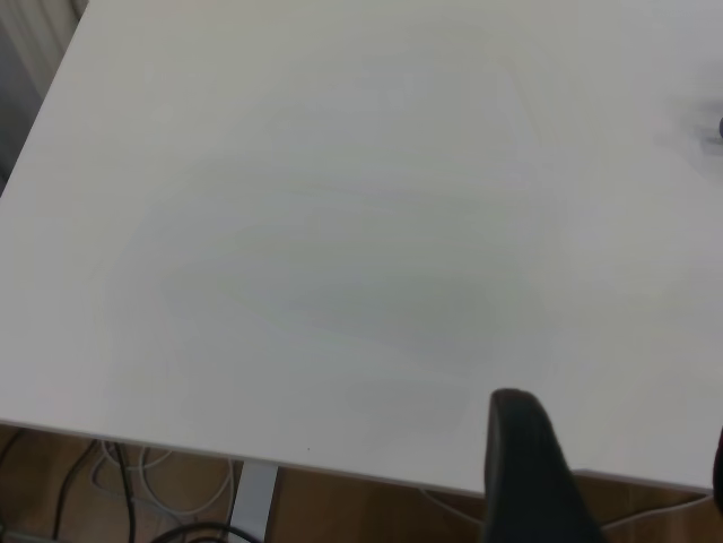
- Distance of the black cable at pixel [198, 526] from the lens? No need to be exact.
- Approximately 1292mm
